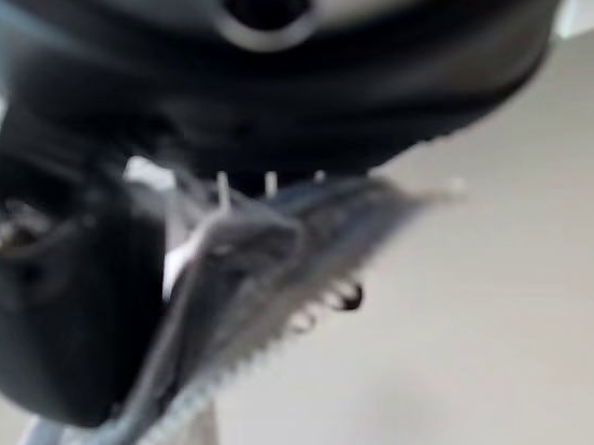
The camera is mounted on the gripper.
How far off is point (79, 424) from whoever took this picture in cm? 6.9 cm
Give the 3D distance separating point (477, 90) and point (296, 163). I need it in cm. 3.9 cm
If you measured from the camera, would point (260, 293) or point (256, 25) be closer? Point (256, 25)
